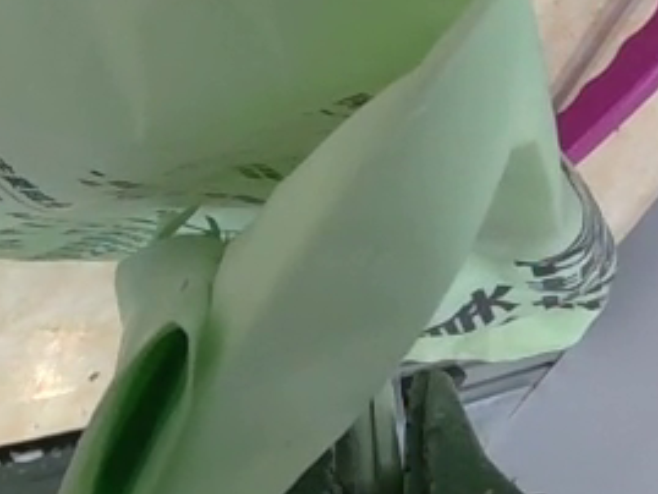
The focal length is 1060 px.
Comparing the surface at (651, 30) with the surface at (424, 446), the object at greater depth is the surface at (651, 30).
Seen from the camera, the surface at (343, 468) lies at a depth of ten centimetres.
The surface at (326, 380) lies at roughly ten centimetres from the camera.
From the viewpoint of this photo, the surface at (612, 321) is ninety-two centimetres away.
